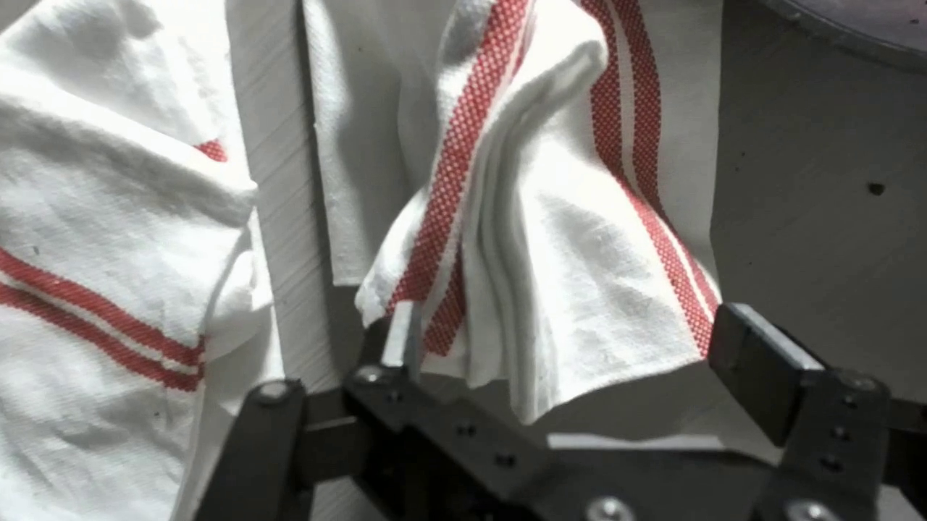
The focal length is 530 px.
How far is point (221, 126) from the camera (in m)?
0.206
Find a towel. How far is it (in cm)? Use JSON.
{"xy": [519, 87], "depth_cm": 15.2}
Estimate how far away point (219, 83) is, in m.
0.204
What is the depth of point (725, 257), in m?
0.228
